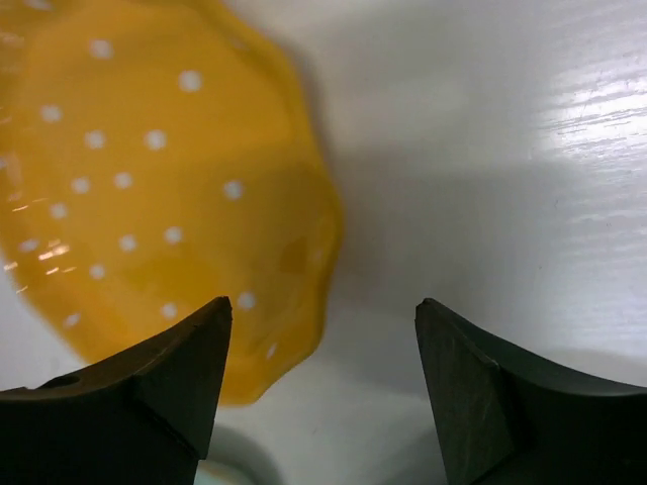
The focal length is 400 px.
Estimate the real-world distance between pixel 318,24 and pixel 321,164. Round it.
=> 5 cm
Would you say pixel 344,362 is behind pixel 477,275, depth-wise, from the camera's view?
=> yep
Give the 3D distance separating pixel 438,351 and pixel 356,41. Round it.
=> 10 cm
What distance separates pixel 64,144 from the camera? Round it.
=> 18 cm
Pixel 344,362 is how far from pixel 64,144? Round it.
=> 16 cm
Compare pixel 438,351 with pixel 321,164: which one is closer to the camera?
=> pixel 438,351
